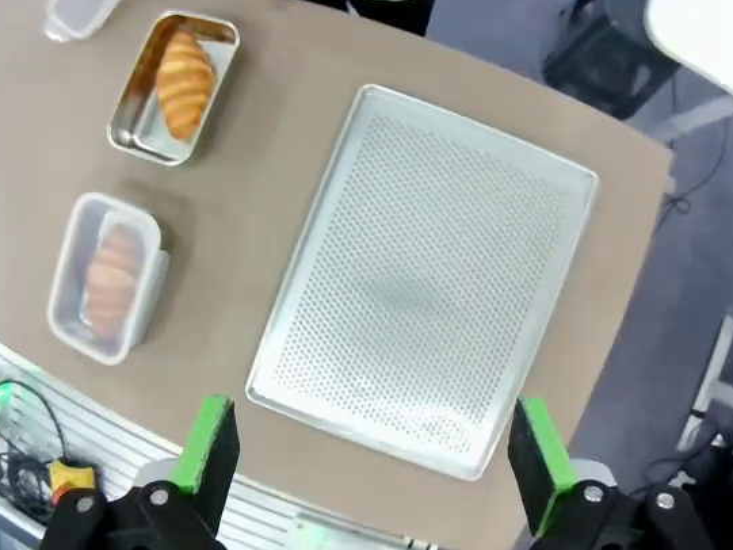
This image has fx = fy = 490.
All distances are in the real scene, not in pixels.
### I'd like to know the distance between the spot at (407, 481) and the spot at (77, 431).
Roughly 59.6 cm.

### So how far away from us is the spot at (285, 52) in this picture?
It's about 56.2 cm away.

### State how much farther from the camera the spot at (77, 431) is than the spot at (128, 405).
About 15.1 cm.

### I want to know how far the spot at (422, 356) is from the camera.
57.1 cm.

### What is the distance between the camera and the spot at (407, 481)?
It's roughly 58.1 cm from the lens.

### How distant is the spot at (569, 102) from the spot at (128, 405)?
It comes to 69.8 cm.

### Find the depth of the spot at (569, 102).
It's roughly 54.7 cm from the lens.

### The spot at (422, 356) to the spot at (679, 378), how far?
It comes to 132.8 cm.

